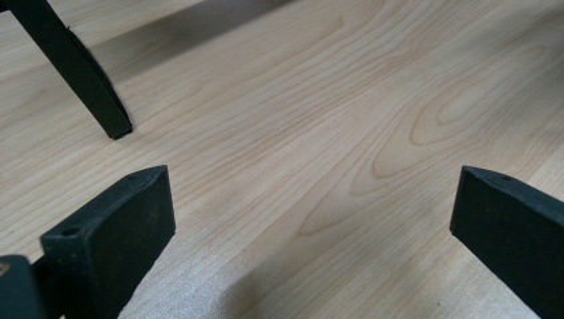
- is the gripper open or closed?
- it's open, with a wide gap between its fingers.
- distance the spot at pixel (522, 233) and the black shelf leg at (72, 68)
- 11.6 inches
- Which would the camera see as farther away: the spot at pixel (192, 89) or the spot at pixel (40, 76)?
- The spot at pixel (40, 76)
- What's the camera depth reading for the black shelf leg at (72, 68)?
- 9.1 inches
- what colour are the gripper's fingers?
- black
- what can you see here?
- a wood-grain surface, a dark leg-like piece at the top left, and the gripper's two fingers at the lower edges.
